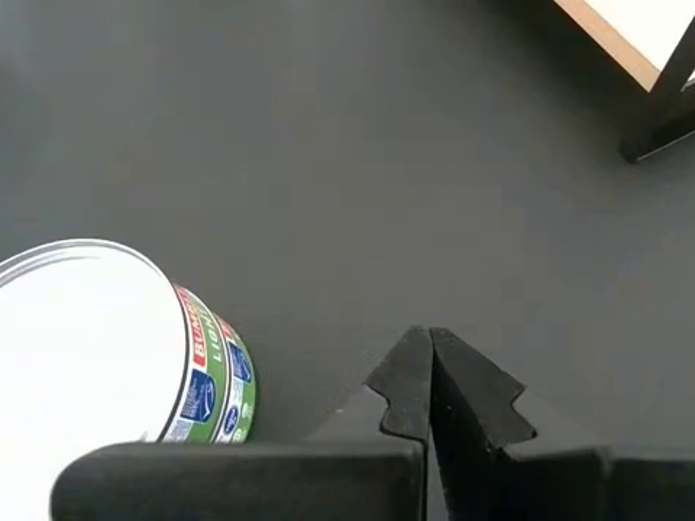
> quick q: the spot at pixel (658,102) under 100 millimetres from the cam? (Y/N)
N
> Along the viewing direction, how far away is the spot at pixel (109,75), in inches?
11.4 inches
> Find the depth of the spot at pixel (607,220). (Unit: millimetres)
197 millimetres
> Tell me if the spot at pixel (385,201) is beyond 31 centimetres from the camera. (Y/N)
N
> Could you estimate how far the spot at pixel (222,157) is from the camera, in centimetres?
24.7 centimetres
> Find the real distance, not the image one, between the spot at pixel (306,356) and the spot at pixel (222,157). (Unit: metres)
0.117 metres
